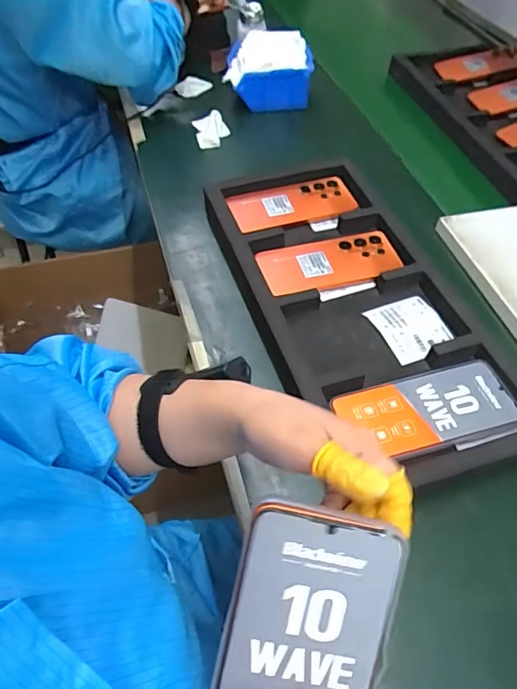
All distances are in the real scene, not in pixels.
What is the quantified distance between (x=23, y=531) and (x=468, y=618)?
343 millimetres

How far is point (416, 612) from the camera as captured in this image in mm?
367

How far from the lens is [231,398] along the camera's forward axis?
30.0 centimetres

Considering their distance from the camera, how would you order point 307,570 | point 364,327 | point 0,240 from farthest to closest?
point 0,240 → point 364,327 → point 307,570

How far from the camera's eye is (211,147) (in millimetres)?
801

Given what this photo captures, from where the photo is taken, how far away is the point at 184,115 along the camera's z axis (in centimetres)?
86.2

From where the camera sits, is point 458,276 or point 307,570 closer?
point 307,570

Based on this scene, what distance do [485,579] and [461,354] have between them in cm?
21.6

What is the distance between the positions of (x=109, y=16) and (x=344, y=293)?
538 millimetres

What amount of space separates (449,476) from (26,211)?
1.022 metres

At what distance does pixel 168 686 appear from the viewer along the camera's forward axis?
238 mm

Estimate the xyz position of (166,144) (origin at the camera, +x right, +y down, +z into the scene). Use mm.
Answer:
(-152, -323, 820)

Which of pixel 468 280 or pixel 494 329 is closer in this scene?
pixel 494 329

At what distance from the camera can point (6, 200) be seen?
1.048 meters

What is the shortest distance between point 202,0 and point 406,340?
78.0cm

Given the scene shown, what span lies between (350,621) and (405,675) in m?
0.177

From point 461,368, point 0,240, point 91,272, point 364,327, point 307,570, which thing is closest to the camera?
point 307,570

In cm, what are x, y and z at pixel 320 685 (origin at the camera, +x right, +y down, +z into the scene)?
(3.1, 17.1, 22.1)

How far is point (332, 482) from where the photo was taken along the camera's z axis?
232 mm

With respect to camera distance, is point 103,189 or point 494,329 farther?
point 103,189

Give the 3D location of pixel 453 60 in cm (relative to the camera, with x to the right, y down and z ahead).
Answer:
(37.1, -53.4, 98.8)

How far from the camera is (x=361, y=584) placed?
0.224 meters

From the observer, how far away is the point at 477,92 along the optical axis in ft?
3.040
